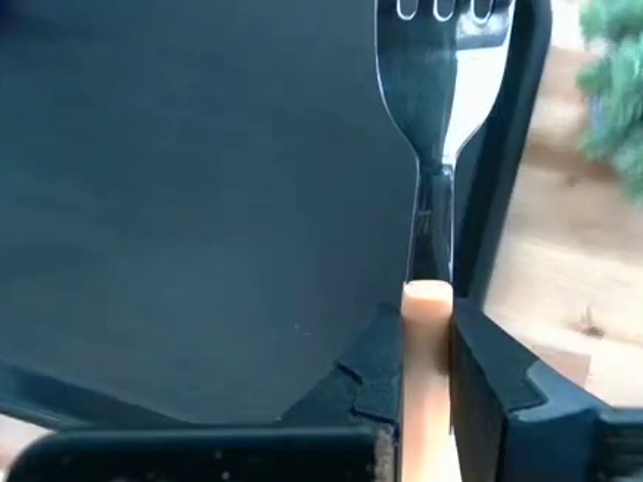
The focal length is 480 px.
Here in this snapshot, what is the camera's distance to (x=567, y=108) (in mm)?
281

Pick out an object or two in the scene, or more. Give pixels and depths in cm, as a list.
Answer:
- fork (443,64): 9.0 cm

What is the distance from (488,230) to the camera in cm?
26.7

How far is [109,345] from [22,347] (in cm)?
6.0

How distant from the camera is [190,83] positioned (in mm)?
327

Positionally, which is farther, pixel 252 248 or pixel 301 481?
pixel 252 248

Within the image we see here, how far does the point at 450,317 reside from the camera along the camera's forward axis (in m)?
0.093

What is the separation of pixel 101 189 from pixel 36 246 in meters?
0.058

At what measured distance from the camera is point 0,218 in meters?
0.344

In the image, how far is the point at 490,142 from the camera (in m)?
0.282

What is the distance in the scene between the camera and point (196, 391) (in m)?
0.311

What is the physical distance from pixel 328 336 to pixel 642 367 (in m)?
0.190

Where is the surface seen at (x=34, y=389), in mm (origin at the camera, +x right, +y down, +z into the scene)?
(-179, 94, 320)

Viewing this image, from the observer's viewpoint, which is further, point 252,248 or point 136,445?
point 252,248

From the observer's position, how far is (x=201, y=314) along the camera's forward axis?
314 mm

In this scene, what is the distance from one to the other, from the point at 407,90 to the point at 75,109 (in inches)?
12.29

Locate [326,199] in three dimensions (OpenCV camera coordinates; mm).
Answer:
(4, -26, 304)

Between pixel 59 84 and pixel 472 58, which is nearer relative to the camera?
pixel 472 58
